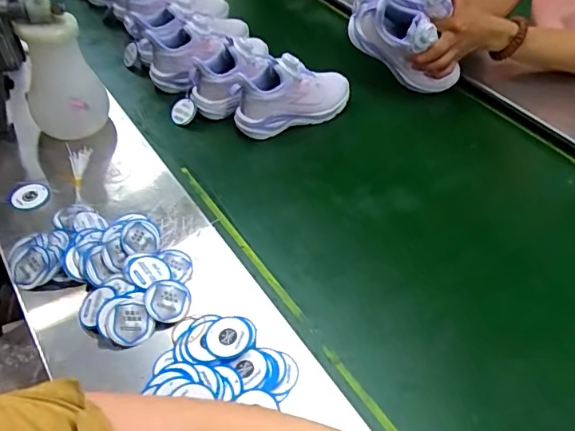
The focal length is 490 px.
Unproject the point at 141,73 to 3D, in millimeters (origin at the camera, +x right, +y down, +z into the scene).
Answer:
(-246, -240, 839)

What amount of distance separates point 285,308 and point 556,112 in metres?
0.740

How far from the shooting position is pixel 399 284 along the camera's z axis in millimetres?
629

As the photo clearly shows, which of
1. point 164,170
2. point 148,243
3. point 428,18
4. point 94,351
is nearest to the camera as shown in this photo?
point 94,351

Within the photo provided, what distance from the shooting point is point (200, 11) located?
2.784 ft

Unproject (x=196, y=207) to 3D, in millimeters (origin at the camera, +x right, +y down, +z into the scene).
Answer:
(-119, -11, 650)

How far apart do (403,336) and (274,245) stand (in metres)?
0.194

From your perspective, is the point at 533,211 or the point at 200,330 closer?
the point at 200,330

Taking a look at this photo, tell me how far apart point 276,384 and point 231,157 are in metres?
0.374

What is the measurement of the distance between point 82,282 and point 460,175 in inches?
22.03

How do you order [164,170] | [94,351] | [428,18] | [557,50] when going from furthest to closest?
[557,50] → [428,18] → [164,170] → [94,351]

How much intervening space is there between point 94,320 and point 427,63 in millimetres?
642

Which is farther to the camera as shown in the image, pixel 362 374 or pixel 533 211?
pixel 533 211

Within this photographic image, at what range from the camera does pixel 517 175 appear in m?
0.769

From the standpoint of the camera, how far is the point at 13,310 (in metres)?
0.990

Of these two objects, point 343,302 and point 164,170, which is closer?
point 343,302

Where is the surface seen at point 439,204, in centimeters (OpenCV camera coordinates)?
(22.5, -1.6, 72.5)

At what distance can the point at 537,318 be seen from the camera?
2.026ft

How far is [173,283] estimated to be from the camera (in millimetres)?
557

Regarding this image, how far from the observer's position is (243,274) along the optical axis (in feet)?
1.941

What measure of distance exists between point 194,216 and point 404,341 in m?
0.305

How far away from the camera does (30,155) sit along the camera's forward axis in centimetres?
70.1

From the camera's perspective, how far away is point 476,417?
508 millimetres
